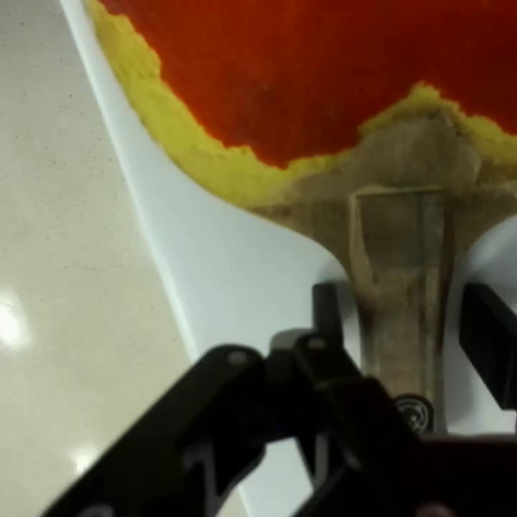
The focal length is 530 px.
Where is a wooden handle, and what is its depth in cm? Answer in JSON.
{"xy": [399, 264], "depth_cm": 14.1}
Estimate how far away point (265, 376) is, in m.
0.120
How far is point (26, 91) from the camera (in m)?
1.018
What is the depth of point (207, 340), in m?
0.166
